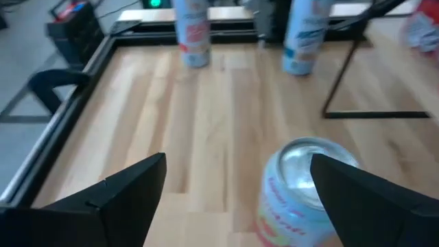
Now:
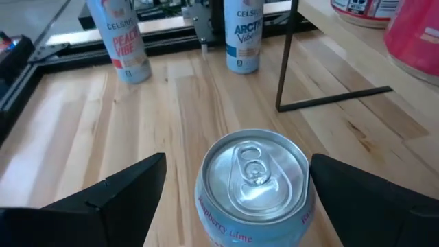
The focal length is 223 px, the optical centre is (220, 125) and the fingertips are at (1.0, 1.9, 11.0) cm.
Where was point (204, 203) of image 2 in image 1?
[275, 183]
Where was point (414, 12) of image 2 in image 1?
out of view
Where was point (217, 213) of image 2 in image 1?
[284, 192]
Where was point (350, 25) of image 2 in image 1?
[413, 60]
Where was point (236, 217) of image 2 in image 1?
[295, 198]
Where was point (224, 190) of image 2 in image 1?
[289, 178]
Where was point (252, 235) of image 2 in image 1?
[303, 213]
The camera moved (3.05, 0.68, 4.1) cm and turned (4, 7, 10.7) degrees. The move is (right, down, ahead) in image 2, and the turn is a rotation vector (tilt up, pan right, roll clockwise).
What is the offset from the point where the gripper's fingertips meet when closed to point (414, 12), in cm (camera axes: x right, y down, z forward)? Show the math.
Same point in image 1: out of view, so can't triangulate
Depth by eye ≈ 10.7 cm
Right of the camera = (x − centre x) × depth ÷ focal length = (414 − 220) × 10.7 ÷ 223 = 9.3 cm
Down from the camera = (y − centre y) × depth ÷ focal length = (12 − 125) × 10.7 ÷ 223 = -5.4 cm
Offset = (right, down, depth) − fingertips = (9.3, -5.4, 10.7) − (1.0, 1.9, 11.0) = (8.3, -7.3, -0.3) cm
Would the fingertips close on that exact spot? no
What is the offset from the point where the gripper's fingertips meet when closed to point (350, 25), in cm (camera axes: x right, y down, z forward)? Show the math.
Same point in image 1: (413, 60)
Lens distortion: small
Without the rotation = (413, 60) rotated by (-4, -7, -10.7) degrees = (355, 53)
Disparity in y = 53 − 25 = 28 px
Pixels from centre = 53 − 125 = -72 px
Depth = (focal length × move down − pixels from centre × move ahead) ÷ disparity = (223 × 0.68 − (-72) × 4.1) ÷ 28 = (151.64 − (-295.2)) ÷ 28 = 446.84 ÷ 28 = 16.0 cm
Right of the camera = (x − centre x) × depth ÷ focal length = (350 − 220) × 16.0 ÷ 223 = 9.3 cm
Down from the camera = (y − centre y) × depth ÷ focal length = (25 − 125) × 16.0 ÷ 223 = -7.2 cm
Offset = (right, down, depth) − fingertips = (9.3, -7.2, 16.0) − (1.0, 1.9, 11.0) = (8.3, -9.1, 5.0) cm
Would the fingertips close on that exact spot? no
